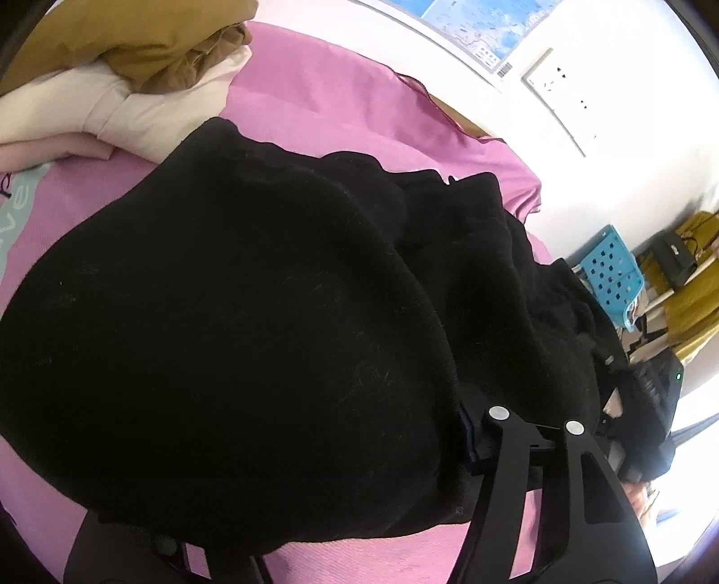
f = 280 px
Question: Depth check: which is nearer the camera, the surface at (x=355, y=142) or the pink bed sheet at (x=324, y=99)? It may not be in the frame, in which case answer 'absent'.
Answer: Going with the surface at (x=355, y=142).

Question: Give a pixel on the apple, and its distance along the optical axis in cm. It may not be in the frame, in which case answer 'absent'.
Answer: absent

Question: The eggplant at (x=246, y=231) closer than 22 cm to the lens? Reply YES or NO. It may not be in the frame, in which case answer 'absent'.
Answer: absent

